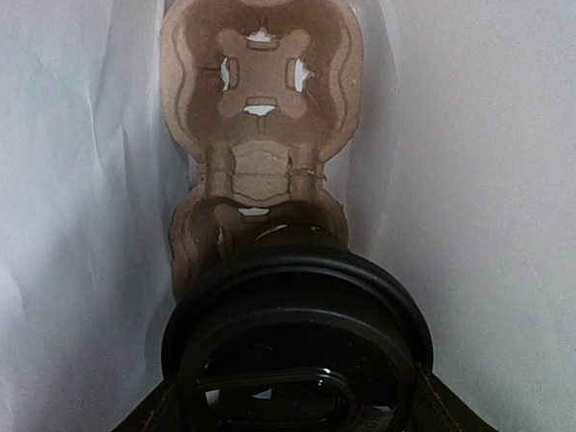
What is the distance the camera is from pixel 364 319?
0.077 metres

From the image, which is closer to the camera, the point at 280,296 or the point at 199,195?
the point at 280,296

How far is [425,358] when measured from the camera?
90 mm

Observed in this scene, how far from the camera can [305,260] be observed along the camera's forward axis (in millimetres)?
86

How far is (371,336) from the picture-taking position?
7.6 cm

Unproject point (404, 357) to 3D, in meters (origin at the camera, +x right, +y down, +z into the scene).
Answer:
(0.030, 0.037, 0.077)

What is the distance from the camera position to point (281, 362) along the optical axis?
78mm

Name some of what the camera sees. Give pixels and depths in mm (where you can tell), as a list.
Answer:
- takeout coffee (293,318): 75 mm
- brown cardboard cup carrier (263,84)

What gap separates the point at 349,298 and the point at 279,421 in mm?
42

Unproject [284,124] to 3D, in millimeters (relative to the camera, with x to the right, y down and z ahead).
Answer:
(-2, -37, 130)

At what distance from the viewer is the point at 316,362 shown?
0.255 ft

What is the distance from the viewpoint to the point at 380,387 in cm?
7.9

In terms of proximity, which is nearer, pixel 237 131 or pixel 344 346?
pixel 344 346

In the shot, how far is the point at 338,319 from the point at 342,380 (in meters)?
0.018

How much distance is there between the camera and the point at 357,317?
0.248 feet

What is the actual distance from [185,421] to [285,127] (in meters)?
0.110
